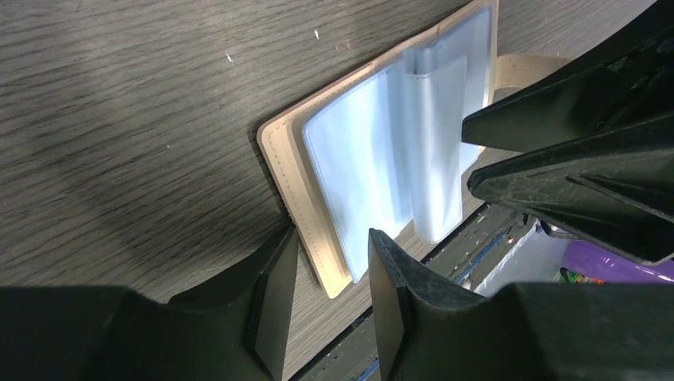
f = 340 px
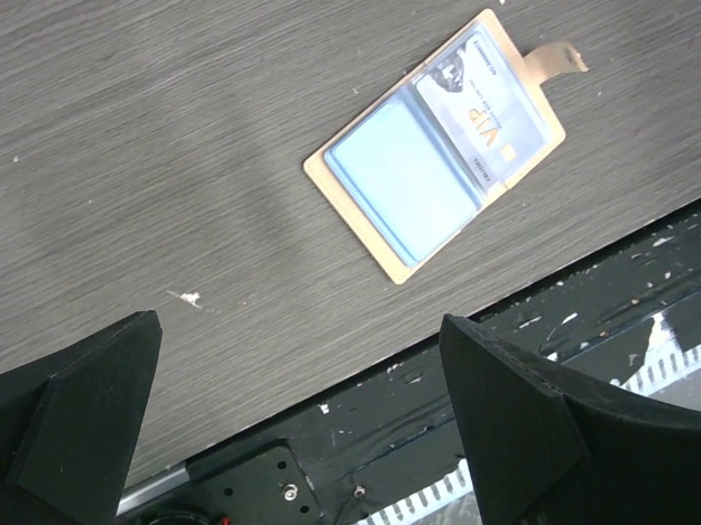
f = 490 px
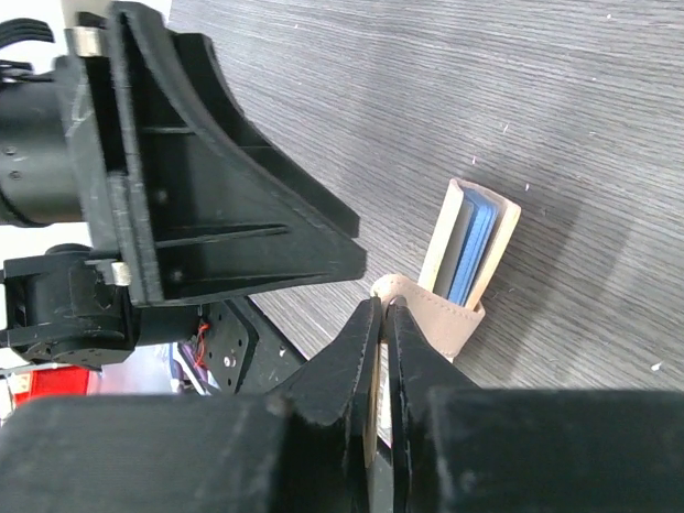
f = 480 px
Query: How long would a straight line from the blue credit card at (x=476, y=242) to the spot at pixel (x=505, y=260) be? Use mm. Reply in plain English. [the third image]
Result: About 20 millimetres, straight-line.
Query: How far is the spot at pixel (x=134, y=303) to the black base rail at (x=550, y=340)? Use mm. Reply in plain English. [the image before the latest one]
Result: 300 millimetres
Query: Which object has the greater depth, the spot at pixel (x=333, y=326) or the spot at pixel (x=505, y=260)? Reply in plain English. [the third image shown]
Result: The spot at pixel (x=333, y=326) is the more distant one.
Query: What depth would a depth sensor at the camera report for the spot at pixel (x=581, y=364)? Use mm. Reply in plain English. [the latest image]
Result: The depth is 196 millimetres.
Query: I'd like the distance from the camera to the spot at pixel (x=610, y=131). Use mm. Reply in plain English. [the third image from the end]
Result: Somewhere near 122 millimetres.
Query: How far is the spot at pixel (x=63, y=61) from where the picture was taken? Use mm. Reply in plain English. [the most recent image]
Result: Roughly 164 millimetres from the viewpoint.
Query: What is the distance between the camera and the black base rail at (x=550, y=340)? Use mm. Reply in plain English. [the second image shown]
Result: Its depth is about 381 millimetres.
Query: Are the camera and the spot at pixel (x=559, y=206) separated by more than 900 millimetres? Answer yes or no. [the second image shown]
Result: no
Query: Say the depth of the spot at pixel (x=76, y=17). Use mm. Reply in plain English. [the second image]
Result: It's 254 millimetres away.
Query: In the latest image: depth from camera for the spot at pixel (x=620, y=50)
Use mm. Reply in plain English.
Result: Looks like 186 millimetres.
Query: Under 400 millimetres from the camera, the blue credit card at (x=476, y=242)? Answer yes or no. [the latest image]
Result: yes
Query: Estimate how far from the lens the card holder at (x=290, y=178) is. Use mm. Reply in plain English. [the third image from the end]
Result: Estimated at 134 millimetres.
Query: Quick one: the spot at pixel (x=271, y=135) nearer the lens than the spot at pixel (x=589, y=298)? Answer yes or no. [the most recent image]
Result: no
